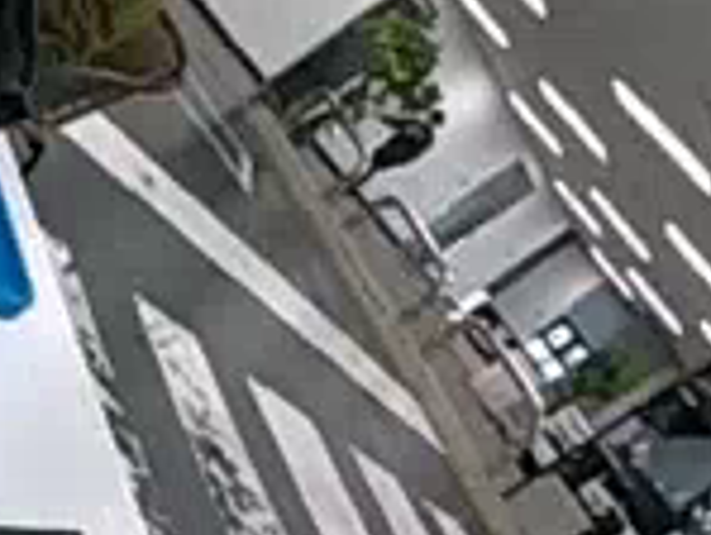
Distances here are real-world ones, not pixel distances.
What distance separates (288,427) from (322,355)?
4.763 ft

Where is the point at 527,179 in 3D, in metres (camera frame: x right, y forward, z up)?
(1.556, 9.184, 0.794)

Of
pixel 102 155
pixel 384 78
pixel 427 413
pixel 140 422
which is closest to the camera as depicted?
pixel 140 422

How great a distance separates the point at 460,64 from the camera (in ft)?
29.321

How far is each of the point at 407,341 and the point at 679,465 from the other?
435.2 centimetres

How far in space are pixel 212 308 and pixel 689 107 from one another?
3.514 m

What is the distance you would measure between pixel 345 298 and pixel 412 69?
7.863 feet

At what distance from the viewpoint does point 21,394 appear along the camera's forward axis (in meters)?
0.626

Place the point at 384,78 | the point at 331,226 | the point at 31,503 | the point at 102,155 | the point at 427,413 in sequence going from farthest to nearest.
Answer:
the point at 384,78 > the point at 331,226 > the point at 427,413 > the point at 102,155 > the point at 31,503

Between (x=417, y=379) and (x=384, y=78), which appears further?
(x=384, y=78)

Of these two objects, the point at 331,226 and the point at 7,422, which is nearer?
the point at 7,422

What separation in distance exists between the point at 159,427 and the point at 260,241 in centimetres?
328.5

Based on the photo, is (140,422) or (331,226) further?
(331,226)

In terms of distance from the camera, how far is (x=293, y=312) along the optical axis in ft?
18.443

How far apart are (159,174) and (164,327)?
5.215 feet

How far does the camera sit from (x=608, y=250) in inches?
368.78

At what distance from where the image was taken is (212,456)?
318.3 cm

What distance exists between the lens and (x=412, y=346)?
7.674 metres

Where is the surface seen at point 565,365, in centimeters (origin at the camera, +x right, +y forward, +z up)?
(193.2, 935.8, -89.0)

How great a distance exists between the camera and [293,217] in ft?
25.535

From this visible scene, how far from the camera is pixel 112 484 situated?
0.648m

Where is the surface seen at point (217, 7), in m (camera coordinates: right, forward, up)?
(-1.150, 8.883, 2.215)

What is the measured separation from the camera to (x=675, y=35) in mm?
5676
